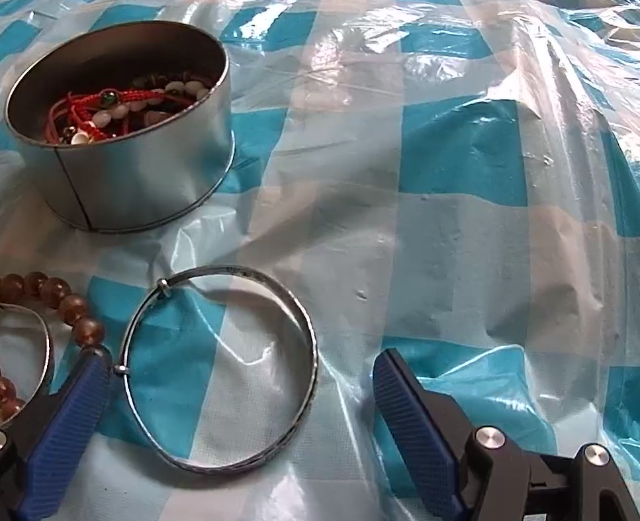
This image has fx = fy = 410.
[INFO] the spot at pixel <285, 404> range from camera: 11.4 cm
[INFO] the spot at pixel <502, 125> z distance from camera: 16.2 cm
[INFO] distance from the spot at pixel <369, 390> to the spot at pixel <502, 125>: 12.5 cm
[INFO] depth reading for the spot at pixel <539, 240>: 14.1 cm
